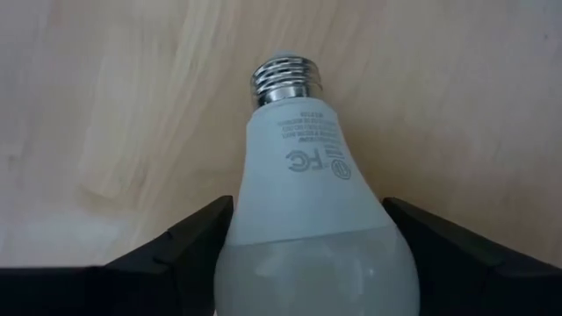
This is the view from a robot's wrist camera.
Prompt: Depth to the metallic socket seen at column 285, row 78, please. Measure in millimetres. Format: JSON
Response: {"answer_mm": 95}

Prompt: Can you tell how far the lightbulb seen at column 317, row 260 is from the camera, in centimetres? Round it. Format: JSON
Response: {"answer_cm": 6}

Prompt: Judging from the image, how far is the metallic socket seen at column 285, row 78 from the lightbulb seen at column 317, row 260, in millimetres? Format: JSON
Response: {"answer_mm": 60}

